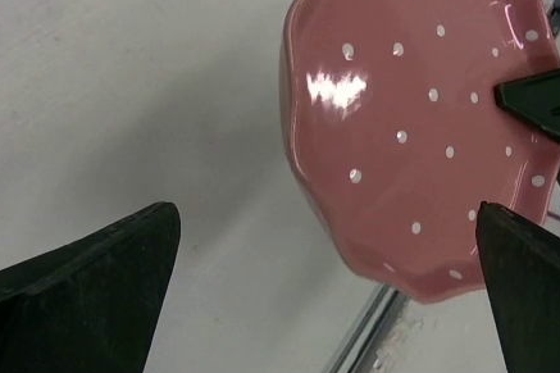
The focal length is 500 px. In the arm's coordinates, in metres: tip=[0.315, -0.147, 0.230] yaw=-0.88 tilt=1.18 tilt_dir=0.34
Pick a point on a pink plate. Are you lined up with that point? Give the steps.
Pink plate: pixel (417, 12)
Going straight down, the gripper lands at: (108, 229)
Gap right in the image: about 0.086 m
Gap up in the image: about 0.104 m
Image right, in the arm's axes = (cos(yaw), sin(yaw)) = (cos(-0.88), sin(-0.88)) = (0.637, -0.771)
Image up, in the arm's axes = (-sin(yaw), cos(yaw)) = (0.771, 0.637)
Move = gap right * image right + gap up * image up = 0.086 * (0.637, -0.771) + 0.104 * (0.771, 0.637) = (0.135, 0.000) m
Target = tip + move = (0.315, -0.147) + (0.135, 0.000) = (0.450, -0.147) m
Distance to move = sqrt(0.135^2 + 0.000^2) = 0.135 m
Lined up (within 0.02 m)? 0.135 >= 0.02, so no
